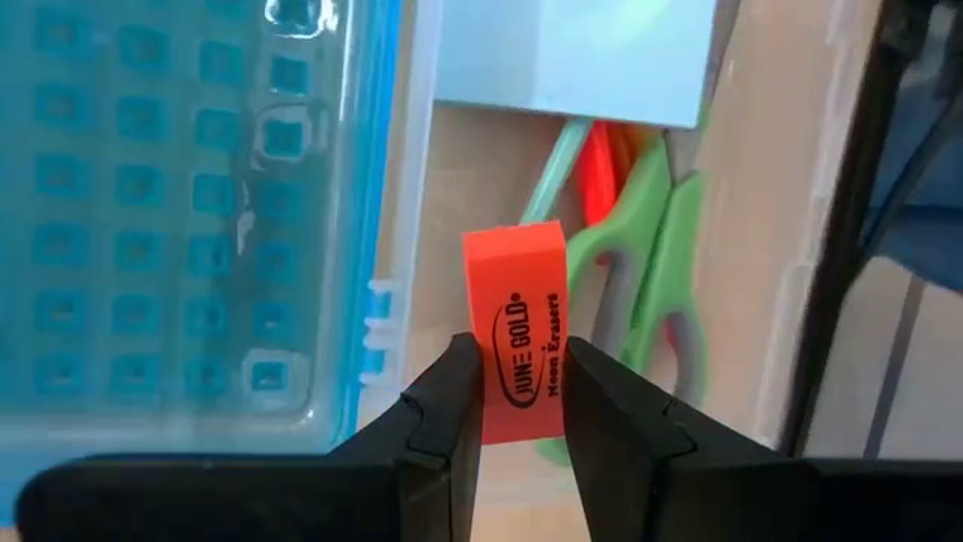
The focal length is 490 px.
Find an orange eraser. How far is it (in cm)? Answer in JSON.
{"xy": [518, 330], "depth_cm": 9.2}
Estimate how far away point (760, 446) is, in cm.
6.2
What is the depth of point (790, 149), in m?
0.20
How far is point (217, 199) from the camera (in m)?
0.14
